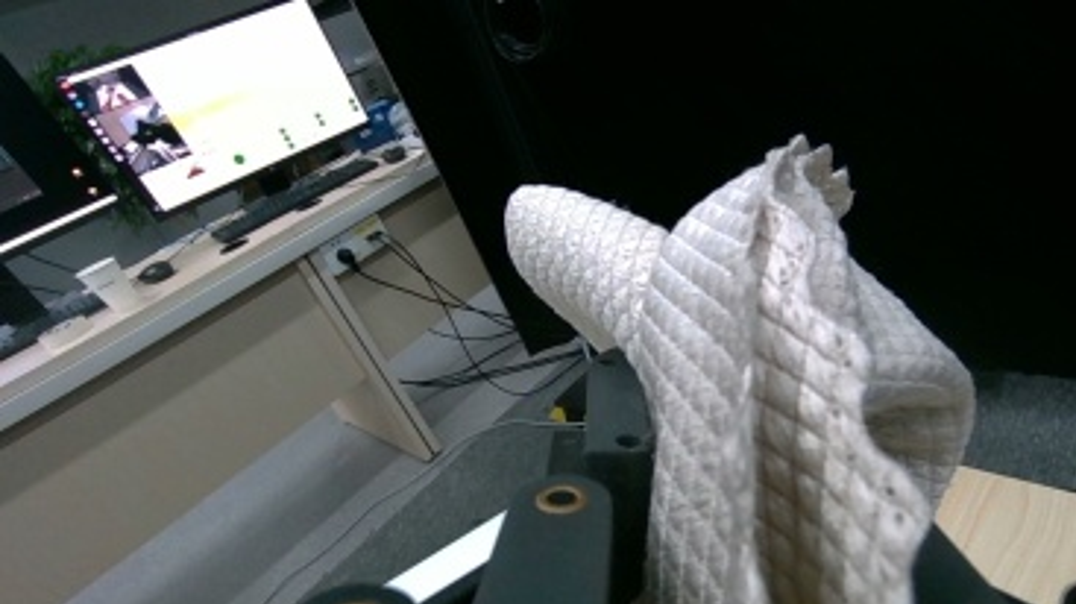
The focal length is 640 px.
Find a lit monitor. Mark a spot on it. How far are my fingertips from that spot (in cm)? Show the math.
Where the fingertips would meet: at (674, 395), depth: about 11.4 cm
Lit monitor: at (206, 95), depth: about 159.8 cm
Forward = object depth - fingertip depth = 159.8 - 11.4 = 148.4 cm
Right of the fingertips: about -105.8 cm
Down from the fingertips: about -66.0 cm
Total distance = sqrt(forward^2 + right^2 + down^2) = sqrt(148.4^2 + (-105.8)^2 + (-66.0)^2) = 193.8 cm
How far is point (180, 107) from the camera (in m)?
1.57
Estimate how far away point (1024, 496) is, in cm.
42.7
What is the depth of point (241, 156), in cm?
168.4
